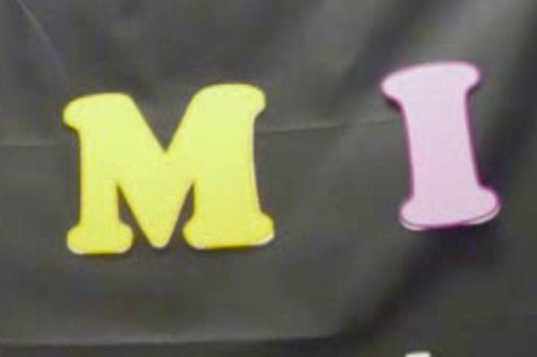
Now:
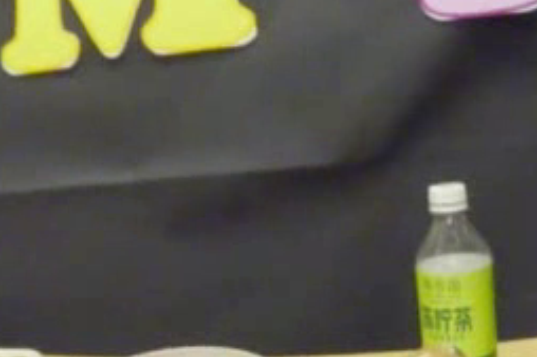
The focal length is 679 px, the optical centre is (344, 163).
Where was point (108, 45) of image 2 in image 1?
[156, 237]
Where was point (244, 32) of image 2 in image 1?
[264, 234]
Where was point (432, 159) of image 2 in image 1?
[407, 334]
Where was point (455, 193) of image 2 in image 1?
out of view
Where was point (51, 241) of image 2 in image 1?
out of view
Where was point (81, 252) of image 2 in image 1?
out of view
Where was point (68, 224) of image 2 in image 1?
out of view
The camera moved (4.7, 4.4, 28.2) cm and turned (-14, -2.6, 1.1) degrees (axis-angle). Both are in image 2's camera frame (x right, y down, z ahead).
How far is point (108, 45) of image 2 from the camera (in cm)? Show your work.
Same point in image 1: (156, 237)
Lens distortion: too large to triangulate
Depth: about 84.6 cm
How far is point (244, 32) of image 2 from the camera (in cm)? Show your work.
Same point in image 1: (264, 234)
Lens distortion: too large to triangulate
Depth: about 84.0 cm
